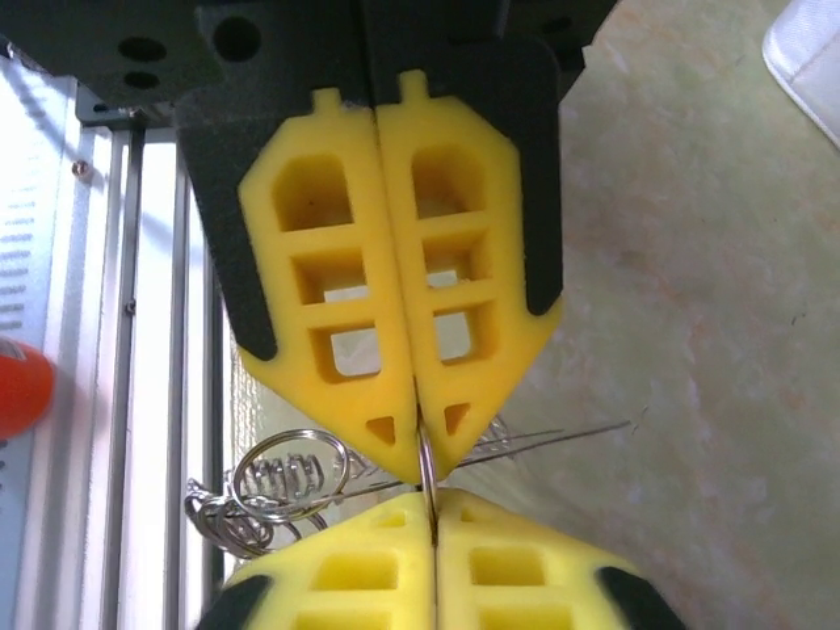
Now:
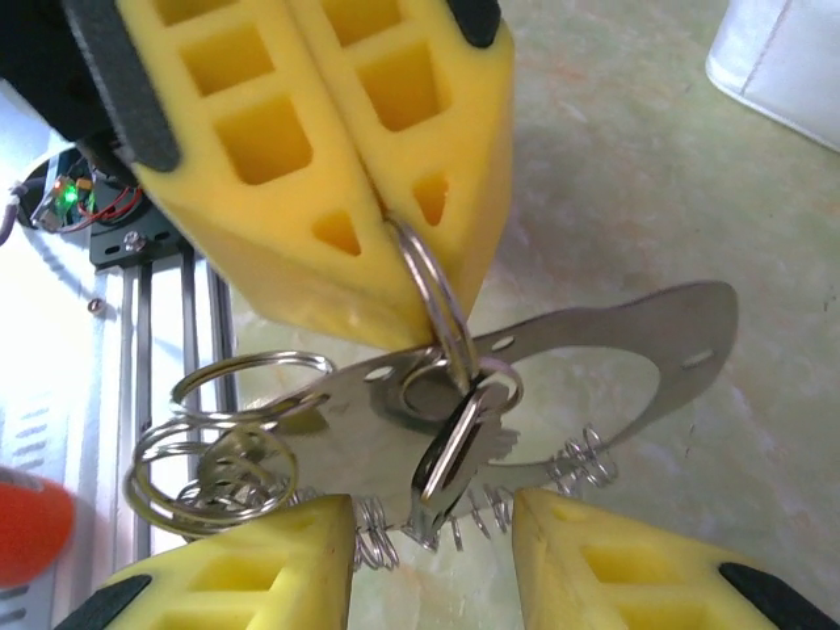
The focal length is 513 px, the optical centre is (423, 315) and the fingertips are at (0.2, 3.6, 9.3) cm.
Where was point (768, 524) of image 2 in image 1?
[684, 502]
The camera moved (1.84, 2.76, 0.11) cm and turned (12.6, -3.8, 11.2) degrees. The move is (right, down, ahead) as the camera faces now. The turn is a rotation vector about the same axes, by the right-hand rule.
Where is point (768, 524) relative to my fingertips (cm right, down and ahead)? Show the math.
Same point in image 1: (684, 502)
Lens distortion: small
With the camera's turn undone = (684, 502) rotated by (-12.6, 3.8, -11.2) degrees = (808, 585)
Shift in y = 585 - 524 = 61 px
Pixels from centre = 585 - 315 = 270 px
Depth = (focal length * move down - pixels from centre * move ahead) / shift = (513 * 2.76 - 270 * 0.11) / 61 = (1415.88 - 29.7) / 61 = 1386.18 / 61 = 22.7 cm
Right of the camera: about 15.5 cm
Down from the camera: about 9.4 cm
From the fingertips = (right, down, depth) - fingertips = (15.5, 9.4, 22.7) - (0.2, 3.6, 9.3) = (15.3, 5.8, 13.4) cm
If I closed now, would that point be between the fingertips? no
